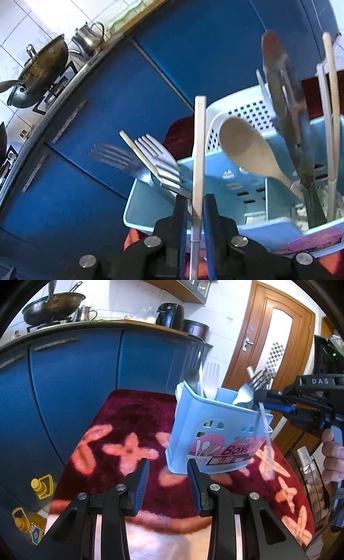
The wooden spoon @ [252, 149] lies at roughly fourteen centimetres from the camera.
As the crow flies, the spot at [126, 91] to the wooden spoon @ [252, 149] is fifty-two centimetres.
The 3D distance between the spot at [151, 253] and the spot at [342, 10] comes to one hundred sixty-three centimetres.
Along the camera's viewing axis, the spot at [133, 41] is fifty-six centimetres out.
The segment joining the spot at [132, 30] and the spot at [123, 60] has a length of nine centimetres.
